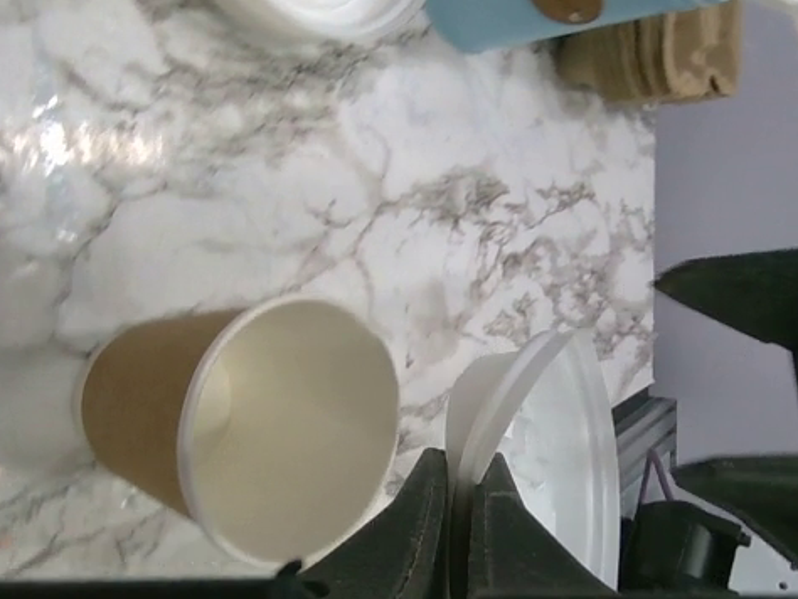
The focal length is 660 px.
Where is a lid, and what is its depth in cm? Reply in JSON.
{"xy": [290, 4], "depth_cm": 25.3}
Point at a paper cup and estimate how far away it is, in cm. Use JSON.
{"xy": [251, 419], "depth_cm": 27.9}
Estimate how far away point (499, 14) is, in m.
0.359
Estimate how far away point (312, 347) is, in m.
0.242
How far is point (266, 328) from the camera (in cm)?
25.3
